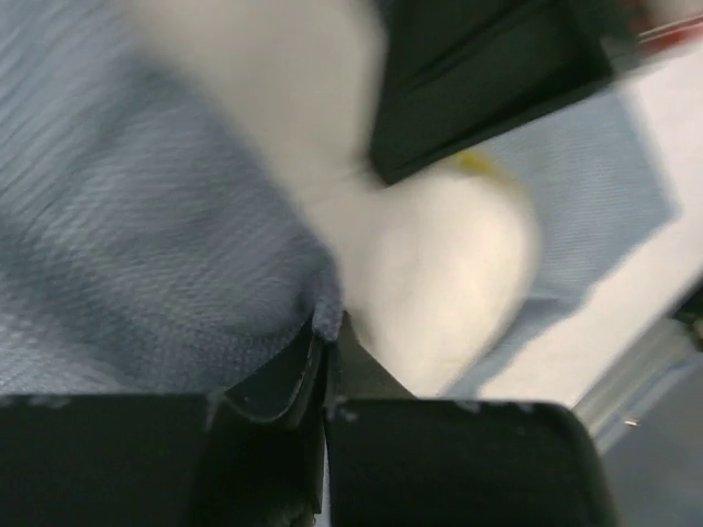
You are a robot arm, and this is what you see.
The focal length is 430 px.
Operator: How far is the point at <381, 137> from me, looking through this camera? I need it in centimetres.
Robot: about 14.4 centimetres
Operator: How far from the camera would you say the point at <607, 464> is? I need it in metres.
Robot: about 0.407 metres
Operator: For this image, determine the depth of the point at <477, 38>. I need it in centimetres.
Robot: about 11.3 centimetres
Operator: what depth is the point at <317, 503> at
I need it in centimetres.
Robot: about 7.3 centimetres
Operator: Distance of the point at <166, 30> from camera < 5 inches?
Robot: nope
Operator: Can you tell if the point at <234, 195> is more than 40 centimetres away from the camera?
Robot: nope
